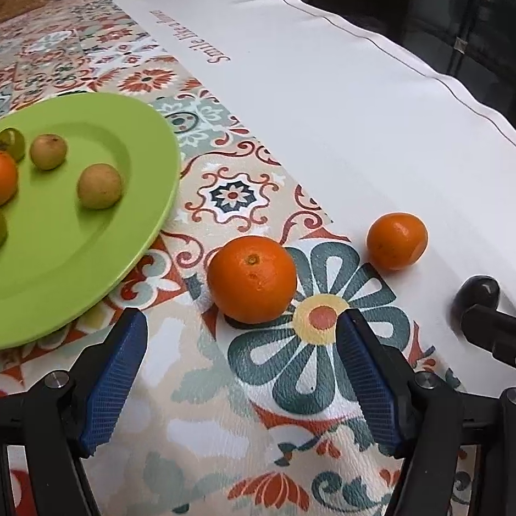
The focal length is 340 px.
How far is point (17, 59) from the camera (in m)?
0.386
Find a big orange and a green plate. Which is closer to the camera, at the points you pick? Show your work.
Big orange: at (253, 278), depth ≈ 13.6 cm
Green plate: at (64, 255), depth ≈ 17.0 cm
Comparison: 13.6 < 17.0
Closer to the camera: big orange
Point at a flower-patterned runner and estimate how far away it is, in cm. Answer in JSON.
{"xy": [240, 454], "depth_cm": 11.8}
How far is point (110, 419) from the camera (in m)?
0.078
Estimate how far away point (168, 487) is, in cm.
10.7
